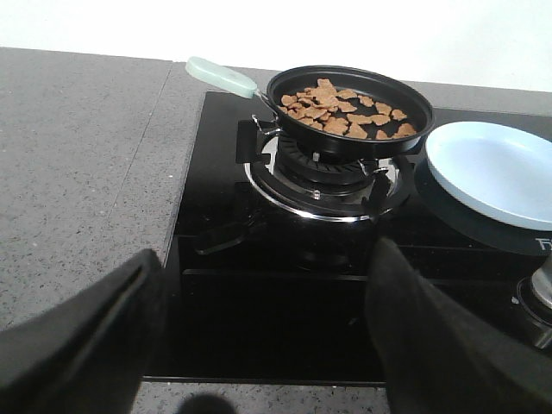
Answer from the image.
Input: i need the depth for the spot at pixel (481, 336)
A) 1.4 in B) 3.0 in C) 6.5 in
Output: B
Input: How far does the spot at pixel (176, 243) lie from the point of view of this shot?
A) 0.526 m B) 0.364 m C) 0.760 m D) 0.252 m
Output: B
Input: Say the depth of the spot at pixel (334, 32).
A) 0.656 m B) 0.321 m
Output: A
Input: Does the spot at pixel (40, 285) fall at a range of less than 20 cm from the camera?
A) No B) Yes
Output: A
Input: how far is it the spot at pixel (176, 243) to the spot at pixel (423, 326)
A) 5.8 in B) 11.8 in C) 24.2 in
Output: B
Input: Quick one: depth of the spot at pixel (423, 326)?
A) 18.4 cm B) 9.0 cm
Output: B
